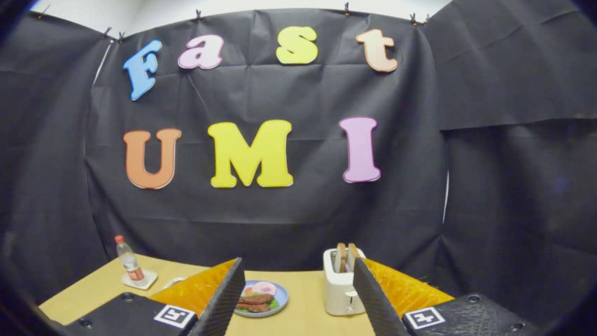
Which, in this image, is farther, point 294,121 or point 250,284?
point 294,121

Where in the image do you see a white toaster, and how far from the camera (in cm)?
(339,286), 46.4 cm

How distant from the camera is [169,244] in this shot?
864mm

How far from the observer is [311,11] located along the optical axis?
966mm

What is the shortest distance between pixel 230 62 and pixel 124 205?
95.6 centimetres

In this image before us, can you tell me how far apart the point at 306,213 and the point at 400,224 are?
1.367ft

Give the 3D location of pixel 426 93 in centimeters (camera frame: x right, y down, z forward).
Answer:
(59.7, -40.4, 88.0)

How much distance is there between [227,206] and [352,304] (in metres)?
0.65

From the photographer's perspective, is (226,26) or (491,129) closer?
(491,129)

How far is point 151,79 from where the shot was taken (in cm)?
89.1

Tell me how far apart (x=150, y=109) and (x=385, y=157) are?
113.2 centimetres

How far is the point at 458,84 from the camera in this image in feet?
2.34

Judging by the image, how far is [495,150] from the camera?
55.9 centimetres

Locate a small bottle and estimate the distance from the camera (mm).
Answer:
(129,259), 520 mm

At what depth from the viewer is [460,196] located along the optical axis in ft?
2.45

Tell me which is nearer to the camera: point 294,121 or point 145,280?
point 145,280

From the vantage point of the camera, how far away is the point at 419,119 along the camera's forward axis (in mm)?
883

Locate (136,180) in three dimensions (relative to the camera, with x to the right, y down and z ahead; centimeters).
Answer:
(-76.8, 7.4, 86.5)

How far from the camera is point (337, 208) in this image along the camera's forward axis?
90.7 centimetres

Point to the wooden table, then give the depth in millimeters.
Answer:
[298,327], 444 millimeters
